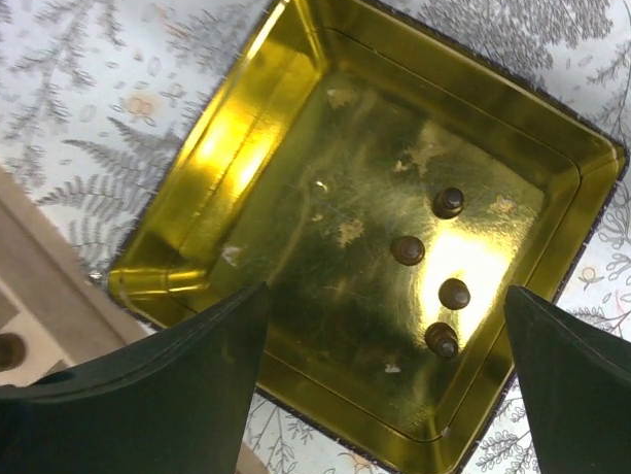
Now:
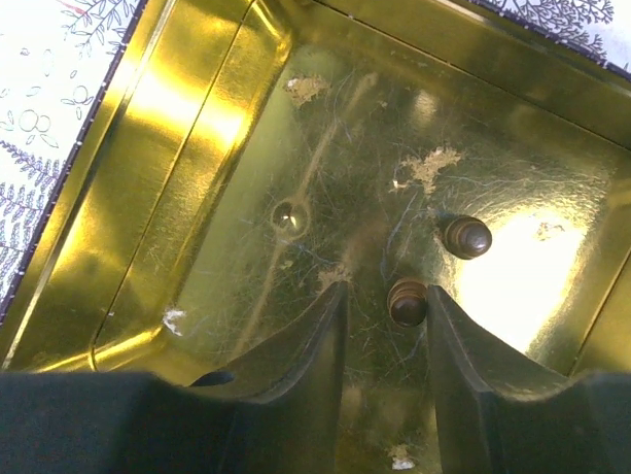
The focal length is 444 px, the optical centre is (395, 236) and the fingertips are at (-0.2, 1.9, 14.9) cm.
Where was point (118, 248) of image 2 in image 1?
[196, 199]
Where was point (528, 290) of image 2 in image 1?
[488, 245]
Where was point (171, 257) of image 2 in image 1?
[230, 209]
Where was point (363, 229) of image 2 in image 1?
[375, 195]
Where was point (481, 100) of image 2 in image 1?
[461, 113]
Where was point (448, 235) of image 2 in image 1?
[434, 200]
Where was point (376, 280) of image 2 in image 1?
[381, 233]
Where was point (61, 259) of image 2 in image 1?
[163, 204]
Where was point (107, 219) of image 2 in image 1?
[196, 177]
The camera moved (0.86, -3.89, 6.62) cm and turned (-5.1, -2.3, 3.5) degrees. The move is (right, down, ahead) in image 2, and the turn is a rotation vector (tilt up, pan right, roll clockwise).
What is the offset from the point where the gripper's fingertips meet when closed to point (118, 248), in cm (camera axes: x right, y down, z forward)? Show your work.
Match in image 1: (196, 199)
Lens distortion: small
Without the rotation = (196, 199) rotated by (5.1, 2.3, -3.5) degrees = (212, 171)
Shift in x = 212 - 118 = 94 px
Pixels from centre = 212 - 395 = -183 px
Depth = (focal length × move right - pixels from centre × move ahead) / shift = (444 × 0.86 - (-183) × 6.62) / 94 = (381.84 - (-1211.46)) / 94 = 1593.3 / 94 = 16.9 cm
Right of the camera ≈ -10.7 cm
Down from the camera ≈ 0.5 cm
Offset = (right, down, depth) - fingertips = (-10.7, 0.5, 16.9) - (-0.2, 1.9, 14.9) = (-10.5, -1.4, 2.0) cm
Would the fingertips close on that exact spot? no
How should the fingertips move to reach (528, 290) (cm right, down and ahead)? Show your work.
Match in image 1: (488, 245)
Lens distortion: small
Without the rotation = (488, 245) rotated by (5.1, 2.3, -3.5) degrees = (506, 199)
Shift in y = 199 - 290 = -91 px
Pixels from centre = 199 - 236 = -37 px
Depth = (focal length × move down - pixels from centre × move ahead) / shift = (444 × (-3.89) - (-37) × 6.62) / (-91) = (-1727.16 - (-244.94)) / (-91) = -1482.22 / (-91) = 16.3 cm
Right of the camera = (x - centre x) × depth / focal length = (528 - 395) × 16.3 / 444 = 4.9 cm
Down from the camera = (y - centre y) × depth / focal length = (290 - 236) × 16.3 / 444 = 2.0 cm
Offset = (right, down, depth) - fingertips = (4.9, 2.0, 16.3) - (-0.2, 1.9, 14.9) = (5.1, 0.1, 1.4) cm
Would the fingertips close on that exact spot? no
